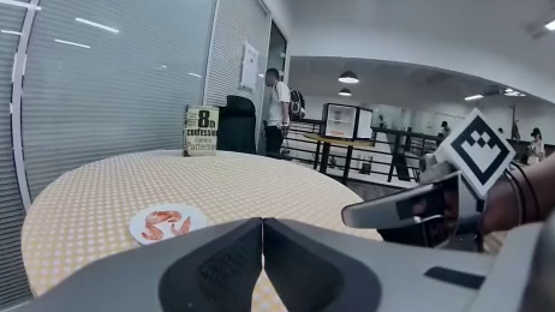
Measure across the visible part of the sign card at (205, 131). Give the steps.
Physical span ≈ 16.1 cm
Edges: (184, 131), (217, 132)
Span in the image = sqrt((217 - 184)^2 + (132 - 131)^2) = 33 px
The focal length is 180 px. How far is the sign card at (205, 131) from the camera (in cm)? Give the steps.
Distance = focal length * physical span / span in the image = 180 * 16.1 / 33 = 87.8 cm
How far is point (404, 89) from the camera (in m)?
3.502
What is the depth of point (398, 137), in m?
2.813
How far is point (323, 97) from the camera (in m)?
4.605
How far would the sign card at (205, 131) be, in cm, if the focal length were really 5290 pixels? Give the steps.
Distance = focal length * physical span / span in the image = 5290 * 16.1 / 33 = 2580.9 cm
